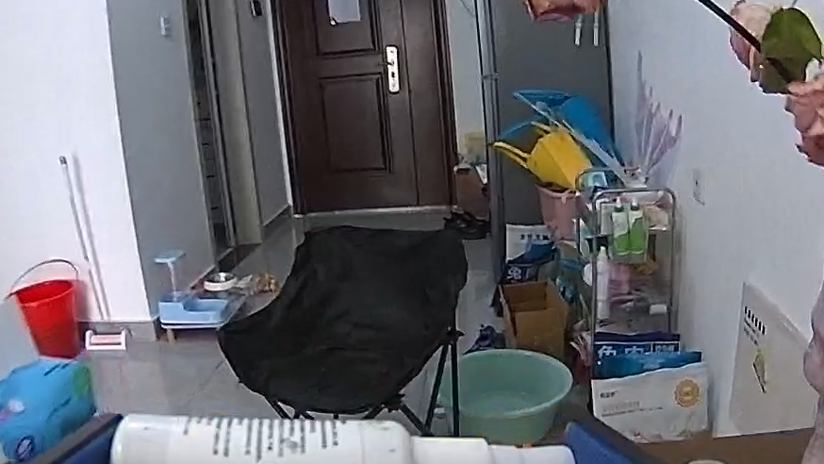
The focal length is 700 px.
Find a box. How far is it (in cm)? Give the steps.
Pixel: (534, 306)
Edges: (505, 319), (567, 319)
Apparent size = 567 - 505 = 62 px
Physical size ~ 20.0 cm
Distance = focal length * physical size / apparent size = 700 * 20.0 / 62 = 225.8 cm
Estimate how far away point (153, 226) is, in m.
3.001
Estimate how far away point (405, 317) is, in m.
1.724
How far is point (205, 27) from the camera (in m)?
3.757
